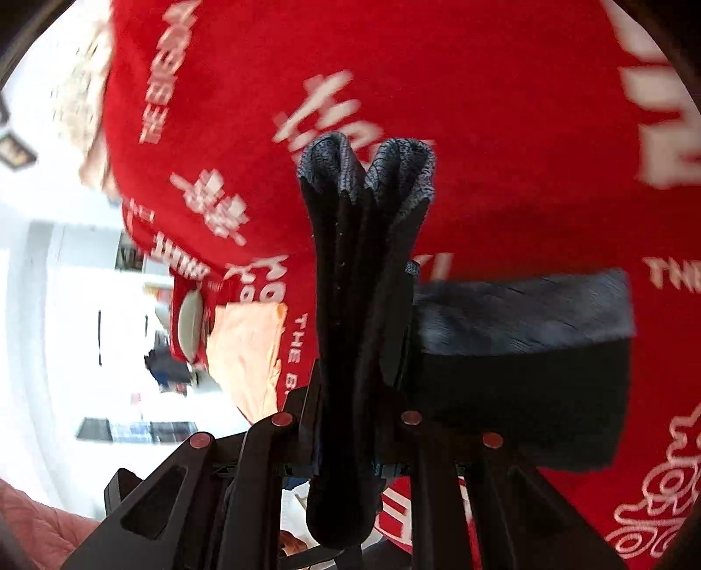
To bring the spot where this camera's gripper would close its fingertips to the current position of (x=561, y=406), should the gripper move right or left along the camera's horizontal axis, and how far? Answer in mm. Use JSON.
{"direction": "right", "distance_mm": 172}

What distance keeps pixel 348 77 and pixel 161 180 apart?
0.48 m

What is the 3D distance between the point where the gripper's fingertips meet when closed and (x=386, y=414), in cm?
4.9

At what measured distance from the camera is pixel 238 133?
27.8 cm

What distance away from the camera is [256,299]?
745mm

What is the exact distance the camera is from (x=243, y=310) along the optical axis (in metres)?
0.76

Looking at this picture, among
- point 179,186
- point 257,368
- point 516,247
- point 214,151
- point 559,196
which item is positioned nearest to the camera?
point 559,196

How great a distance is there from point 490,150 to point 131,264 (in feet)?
11.45

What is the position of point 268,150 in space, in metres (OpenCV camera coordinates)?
(-0.097, -0.187, 0.295)

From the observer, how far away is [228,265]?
0.82 metres

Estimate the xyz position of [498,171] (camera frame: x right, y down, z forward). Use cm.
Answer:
(13.3, -10.9, 18.6)

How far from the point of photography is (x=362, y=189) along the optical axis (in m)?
0.10

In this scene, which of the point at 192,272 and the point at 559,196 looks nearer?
the point at 559,196

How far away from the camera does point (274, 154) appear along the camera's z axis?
0.982ft

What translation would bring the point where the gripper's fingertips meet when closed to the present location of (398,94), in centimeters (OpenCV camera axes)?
(4.1, -19.6, 3.5)

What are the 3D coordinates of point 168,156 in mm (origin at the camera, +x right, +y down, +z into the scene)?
(-310, -248, 347)

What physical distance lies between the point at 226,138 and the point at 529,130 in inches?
13.71

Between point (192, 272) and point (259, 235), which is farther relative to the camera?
point (192, 272)

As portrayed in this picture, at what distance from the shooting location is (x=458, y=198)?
0.25 m

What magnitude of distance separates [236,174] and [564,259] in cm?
45.5

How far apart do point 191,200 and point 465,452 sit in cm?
61.6

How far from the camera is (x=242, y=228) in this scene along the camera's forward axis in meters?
0.53

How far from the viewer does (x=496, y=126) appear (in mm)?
150

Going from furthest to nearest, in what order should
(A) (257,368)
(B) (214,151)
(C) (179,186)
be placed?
(A) (257,368), (C) (179,186), (B) (214,151)

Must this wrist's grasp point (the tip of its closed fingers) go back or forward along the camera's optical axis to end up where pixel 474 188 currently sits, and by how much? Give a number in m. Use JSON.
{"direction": "forward", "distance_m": 0.093}

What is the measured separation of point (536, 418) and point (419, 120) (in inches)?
10.29
